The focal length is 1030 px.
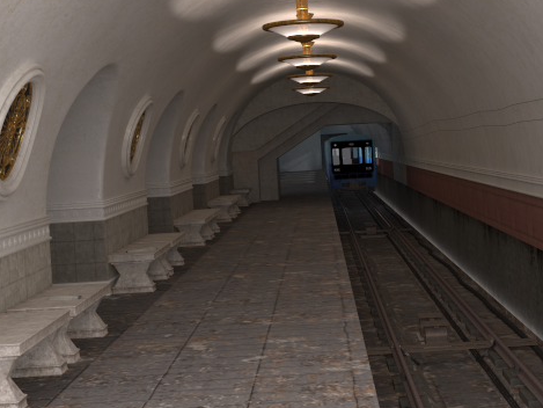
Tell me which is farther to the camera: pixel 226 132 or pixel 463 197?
pixel 226 132

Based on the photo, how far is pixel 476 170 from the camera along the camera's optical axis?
17804 mm

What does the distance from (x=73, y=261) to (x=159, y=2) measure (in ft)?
12.6

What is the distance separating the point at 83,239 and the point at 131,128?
72.7 inches

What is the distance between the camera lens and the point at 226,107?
2625cm

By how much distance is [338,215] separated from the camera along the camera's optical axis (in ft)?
131

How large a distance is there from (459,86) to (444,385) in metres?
6.16

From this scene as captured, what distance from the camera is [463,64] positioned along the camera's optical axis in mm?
14984

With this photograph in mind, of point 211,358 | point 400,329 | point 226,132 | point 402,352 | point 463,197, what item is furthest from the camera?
point 226,132

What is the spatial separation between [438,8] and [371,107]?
18.7 metres

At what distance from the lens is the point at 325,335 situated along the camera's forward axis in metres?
9.74

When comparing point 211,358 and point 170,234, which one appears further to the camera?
point 170,234

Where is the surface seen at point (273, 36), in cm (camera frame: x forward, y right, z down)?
(1978, 5, -324)

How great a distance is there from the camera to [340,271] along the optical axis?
47.2 ft

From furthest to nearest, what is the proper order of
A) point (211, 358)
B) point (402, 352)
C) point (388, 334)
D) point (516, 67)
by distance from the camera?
point (388, 334)
point (402, 352)
point (516, 67)
point (211, 358)

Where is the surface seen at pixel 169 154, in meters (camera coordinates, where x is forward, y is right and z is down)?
(19.37, -1.90, -0.93)

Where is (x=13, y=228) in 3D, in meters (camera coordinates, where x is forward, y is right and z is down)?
(9.51, -2.33, 0.22)

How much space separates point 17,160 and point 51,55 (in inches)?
39.3

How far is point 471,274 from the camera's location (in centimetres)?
2002

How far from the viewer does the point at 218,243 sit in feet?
64.8

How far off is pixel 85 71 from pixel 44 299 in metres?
2.52

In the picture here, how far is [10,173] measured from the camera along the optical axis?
930 cm
